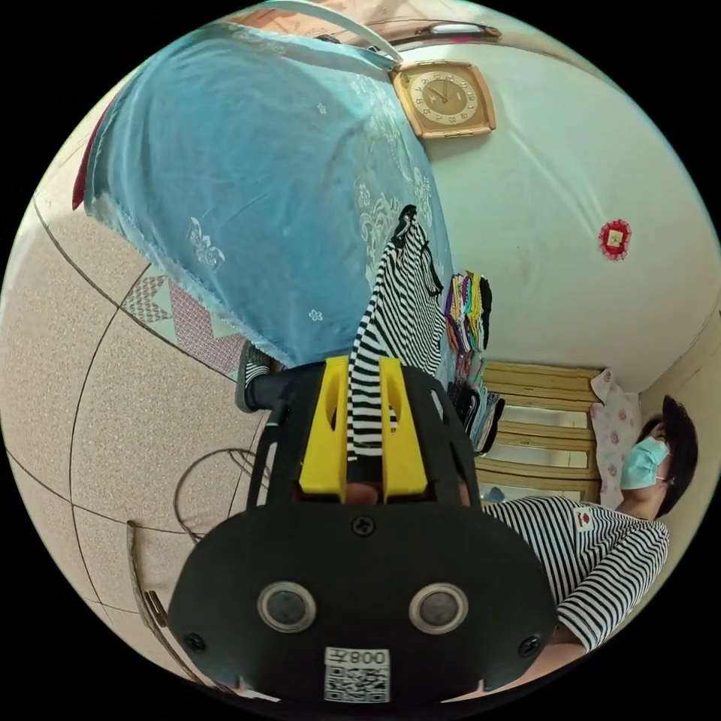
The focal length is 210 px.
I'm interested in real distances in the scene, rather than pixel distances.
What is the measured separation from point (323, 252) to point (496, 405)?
4.765 ft

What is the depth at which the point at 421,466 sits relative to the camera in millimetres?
68

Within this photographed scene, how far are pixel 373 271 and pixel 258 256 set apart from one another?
0.218 metres

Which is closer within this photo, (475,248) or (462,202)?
(462,202)

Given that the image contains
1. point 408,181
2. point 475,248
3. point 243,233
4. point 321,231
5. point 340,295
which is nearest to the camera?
point 243,233

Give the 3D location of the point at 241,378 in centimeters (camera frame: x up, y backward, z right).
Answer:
(-4.7, -73.8, -47.4)

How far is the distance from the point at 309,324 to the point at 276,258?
0.494ft

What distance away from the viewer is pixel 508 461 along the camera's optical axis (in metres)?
1.634

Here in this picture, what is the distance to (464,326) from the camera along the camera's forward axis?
1120mm

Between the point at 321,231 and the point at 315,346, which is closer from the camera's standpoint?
the point at 321,231

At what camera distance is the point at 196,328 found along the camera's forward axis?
59.9 cm

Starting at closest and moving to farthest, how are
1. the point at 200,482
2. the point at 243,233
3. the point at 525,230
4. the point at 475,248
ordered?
the point at 243,233 < the point at 200,482 < the point at 525,230 < the point at 475,248

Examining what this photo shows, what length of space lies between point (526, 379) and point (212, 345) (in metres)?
2.582

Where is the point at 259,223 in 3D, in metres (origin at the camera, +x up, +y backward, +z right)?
(0.173, -0.203, -0.127)

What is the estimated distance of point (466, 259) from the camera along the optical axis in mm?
1217

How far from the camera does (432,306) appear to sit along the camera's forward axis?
76.9 centimetres

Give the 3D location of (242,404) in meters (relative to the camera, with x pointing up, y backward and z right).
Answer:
(-0.145, -0.727, -0.464)

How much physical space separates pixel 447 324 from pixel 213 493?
1.465 meters

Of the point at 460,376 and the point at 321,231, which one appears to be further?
the point at 460,376

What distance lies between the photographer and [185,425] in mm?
585

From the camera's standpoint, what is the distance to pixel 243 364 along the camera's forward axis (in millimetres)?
748

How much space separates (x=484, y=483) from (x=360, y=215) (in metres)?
2.230

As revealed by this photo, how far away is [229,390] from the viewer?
2.425 feet
